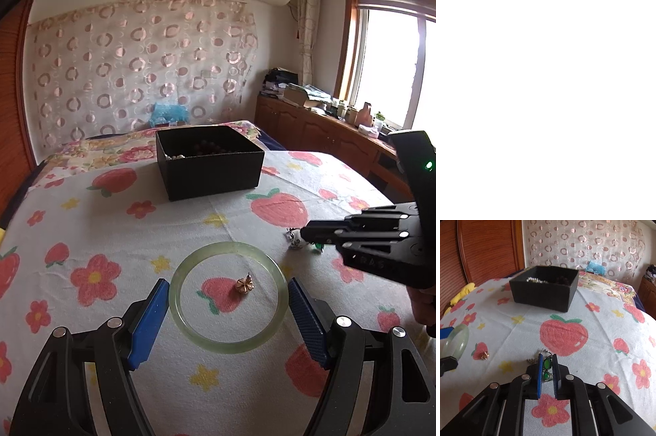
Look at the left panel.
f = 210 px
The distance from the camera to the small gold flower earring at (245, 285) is 0.164m.
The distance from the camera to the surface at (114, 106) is 1.586m.
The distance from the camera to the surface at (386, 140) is 1.085m.
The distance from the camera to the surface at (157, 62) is 1.472m.
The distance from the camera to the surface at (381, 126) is 1.118m.
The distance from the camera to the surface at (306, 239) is 0.202m.
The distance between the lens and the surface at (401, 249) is 0.097m.
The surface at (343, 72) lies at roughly 1.296m from the camera.
